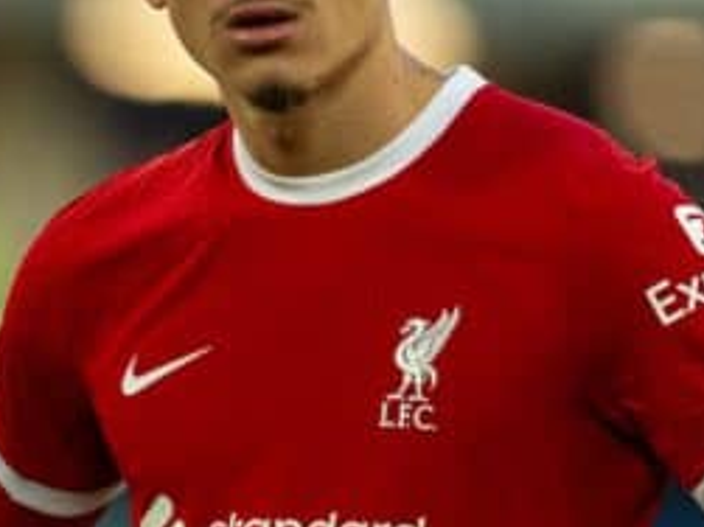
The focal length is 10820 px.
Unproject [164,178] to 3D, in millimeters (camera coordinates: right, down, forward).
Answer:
(-215, -98, 12381)

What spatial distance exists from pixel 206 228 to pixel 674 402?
35.2 inches

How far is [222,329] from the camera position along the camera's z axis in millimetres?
12015

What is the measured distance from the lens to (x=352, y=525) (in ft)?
38.3

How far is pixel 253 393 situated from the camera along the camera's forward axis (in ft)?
39.1

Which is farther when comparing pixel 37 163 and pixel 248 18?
pixel 37 163

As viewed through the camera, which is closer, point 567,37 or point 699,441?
point 699,441

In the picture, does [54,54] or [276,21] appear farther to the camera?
[54,54]

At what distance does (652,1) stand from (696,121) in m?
0.93

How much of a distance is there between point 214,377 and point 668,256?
725 mm

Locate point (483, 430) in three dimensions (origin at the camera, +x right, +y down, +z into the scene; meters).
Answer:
(0.14, 0.18, 11.62)

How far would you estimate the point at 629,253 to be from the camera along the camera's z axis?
11495 millimetres

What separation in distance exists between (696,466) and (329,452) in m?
0.51

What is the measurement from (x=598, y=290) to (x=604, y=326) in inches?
1.5

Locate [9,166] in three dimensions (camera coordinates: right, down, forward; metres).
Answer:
(-1.73, -0.49, 54.77)

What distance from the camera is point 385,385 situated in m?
11.7

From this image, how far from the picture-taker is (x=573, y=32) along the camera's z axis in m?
54.3

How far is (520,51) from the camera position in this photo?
5454 centimetres

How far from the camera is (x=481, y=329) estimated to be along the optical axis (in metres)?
11.7

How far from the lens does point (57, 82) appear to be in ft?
180

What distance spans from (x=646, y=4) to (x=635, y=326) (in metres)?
43.1
